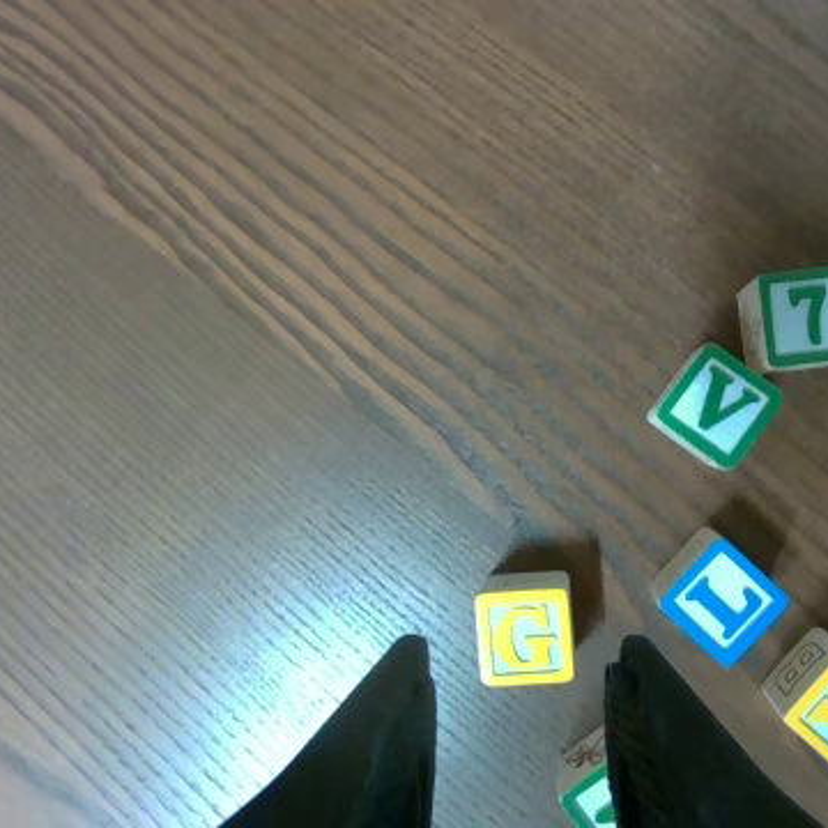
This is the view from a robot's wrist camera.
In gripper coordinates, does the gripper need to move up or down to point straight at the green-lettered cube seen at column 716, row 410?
down
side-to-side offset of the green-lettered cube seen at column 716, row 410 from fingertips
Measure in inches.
right 2.5 inches
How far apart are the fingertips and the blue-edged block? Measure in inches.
6.1 inches
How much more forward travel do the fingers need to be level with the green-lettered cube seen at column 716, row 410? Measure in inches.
5.6 inches
